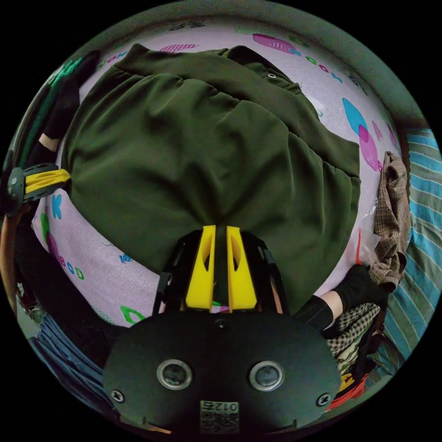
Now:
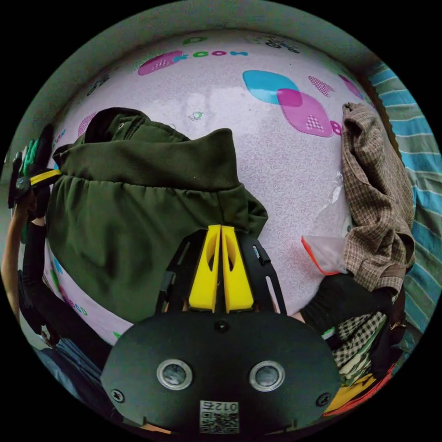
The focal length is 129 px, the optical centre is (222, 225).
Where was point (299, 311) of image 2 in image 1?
[332, 290]
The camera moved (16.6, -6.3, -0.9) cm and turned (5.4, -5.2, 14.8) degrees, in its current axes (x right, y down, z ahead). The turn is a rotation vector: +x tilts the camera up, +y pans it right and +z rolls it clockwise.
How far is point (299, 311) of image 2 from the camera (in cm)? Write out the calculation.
In image 1: (332, 290)
Lens distortion: too large to triangulate
Estimated depth ≈ 18.1 cm
